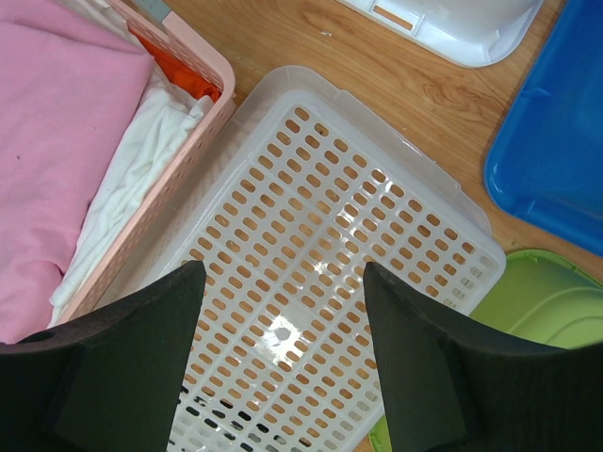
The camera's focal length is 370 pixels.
From the white perforated basket located at x=330, y=245, how far is the spot at x=402, y=426? A rough figure will do. About 15 centimetres.
How much deeper does the spot at x=112, y=285 sit in the image than the white perforated basket located at x=330, y=245? A rough figure will do. About 10 centimetres.
Estimate how far from the lens the spot at x=327, y=439 is. A rough figure will do. About 26 centimetres.
What's the distance from my viewpoint to the spot at x=537, y=174? A rough figure will do. About 30 centimetres.
Distance of the spot at x=290, y=389 from the lens? A rough figure will do. About 25 centimetres.
Can you measure the spot at x=514, y=121 to the spot at x=537, y=174? A rough figure will do. About 6 centimetres.
Report the depth value at the spot at x=133, y=72. A rough figure will do. About 27 centimetres.
